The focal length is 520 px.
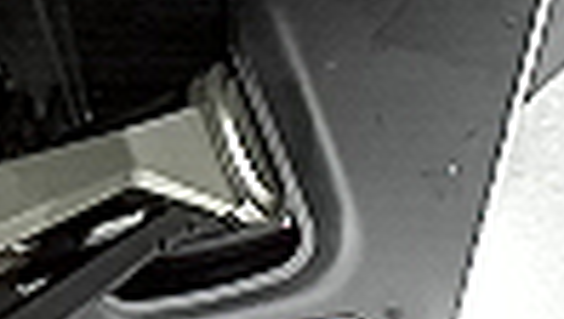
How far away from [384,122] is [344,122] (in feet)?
0.094

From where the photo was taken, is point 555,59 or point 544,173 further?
point 544,173

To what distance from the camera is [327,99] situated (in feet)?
1.328

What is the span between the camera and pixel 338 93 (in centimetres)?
40.3

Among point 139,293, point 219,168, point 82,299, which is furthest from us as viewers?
point 139,293

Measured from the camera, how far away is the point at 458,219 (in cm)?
39.2

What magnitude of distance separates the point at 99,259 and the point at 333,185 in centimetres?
21.2

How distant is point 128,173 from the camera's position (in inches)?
10.31

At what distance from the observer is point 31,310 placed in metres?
0.192

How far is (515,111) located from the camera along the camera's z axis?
1.244ft

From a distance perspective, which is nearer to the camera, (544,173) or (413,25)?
(413,25)

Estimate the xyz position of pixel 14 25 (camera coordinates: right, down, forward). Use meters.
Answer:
(-0.279, -0.140, 0.500)

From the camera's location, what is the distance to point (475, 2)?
37.7cm

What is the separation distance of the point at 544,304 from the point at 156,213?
0.596 meters

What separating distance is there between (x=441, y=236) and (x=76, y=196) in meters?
0.272

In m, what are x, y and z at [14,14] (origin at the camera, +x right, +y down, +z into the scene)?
(-0.279, -0.152, 0.499)

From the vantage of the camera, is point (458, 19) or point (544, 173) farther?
point (544, 173)

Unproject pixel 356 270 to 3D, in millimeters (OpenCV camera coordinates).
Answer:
(55, 85, 412)

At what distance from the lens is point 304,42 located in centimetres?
40.7

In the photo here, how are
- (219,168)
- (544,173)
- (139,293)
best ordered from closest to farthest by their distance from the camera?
(219,168)
(139,293)
(544,173)

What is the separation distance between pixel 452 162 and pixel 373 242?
8.2 cm

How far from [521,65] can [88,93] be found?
1.177 feet

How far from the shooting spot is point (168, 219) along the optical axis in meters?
0.301
